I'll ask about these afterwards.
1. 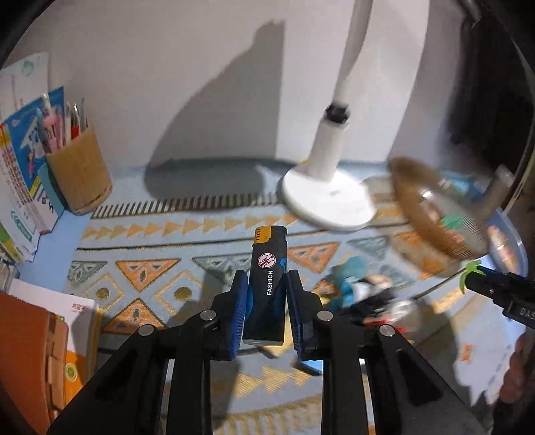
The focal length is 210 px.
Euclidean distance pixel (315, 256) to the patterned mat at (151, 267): 194 millimeters
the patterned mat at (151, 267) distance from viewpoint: 202 millimeters
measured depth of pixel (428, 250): 270 millimeters
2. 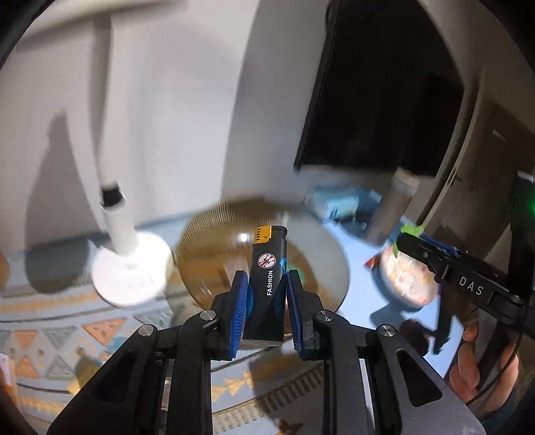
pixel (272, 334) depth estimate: 98 millimeters
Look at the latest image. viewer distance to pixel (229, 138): 354 millimeters
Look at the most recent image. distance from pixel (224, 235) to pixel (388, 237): 431 millimeters
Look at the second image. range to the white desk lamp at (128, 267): 283 millimeters
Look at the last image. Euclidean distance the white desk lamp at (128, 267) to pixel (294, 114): 424 millimeters
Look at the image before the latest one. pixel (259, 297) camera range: 112 millimeters
